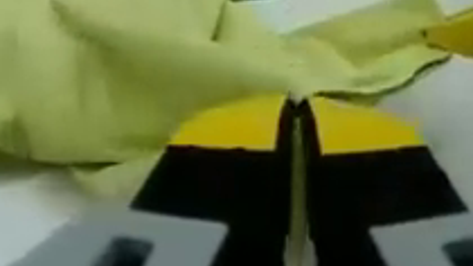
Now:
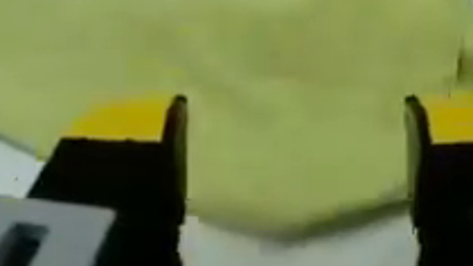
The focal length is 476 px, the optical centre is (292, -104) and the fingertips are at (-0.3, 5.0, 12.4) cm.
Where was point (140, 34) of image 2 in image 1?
[48, 87]
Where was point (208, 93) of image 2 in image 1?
[106, 142]
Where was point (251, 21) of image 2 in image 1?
[140, 76]
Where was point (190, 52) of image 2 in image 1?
[90, 104]
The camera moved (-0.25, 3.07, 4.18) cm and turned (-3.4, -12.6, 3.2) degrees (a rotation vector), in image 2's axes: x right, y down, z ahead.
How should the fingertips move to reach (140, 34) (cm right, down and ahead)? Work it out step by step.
In image 1: (48, 87)
Lens distortion: too large to triangulate
Depth by eye: about 19.8 cm
Right of the camera: about -6.7 cm
Down from the camera: about 6.1 cm
From the fingertips = (right, down, depth) - fingertips = (-6.7, 6.1, 19.8) - (-0.3, 5.0, 12.4) = (-6.4, 1.1, 7.4) cm
Between the fingers? no
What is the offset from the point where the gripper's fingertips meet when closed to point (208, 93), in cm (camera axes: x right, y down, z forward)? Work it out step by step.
In image 1: (106, 142)
Lens distortion: too large to triangulate
Depth by eye: about 18.2 cm
Right of the camera: about -3.5 cm
Down from the camera: about 8.1 cm
From the fingertips = (right, down, depth) - fingertips = (-3.5, 8.1, 18.2) - (-0.3, 5.0, 12.4) = (-3.2, 3.1, 5.8) cm
Between the fingers? no
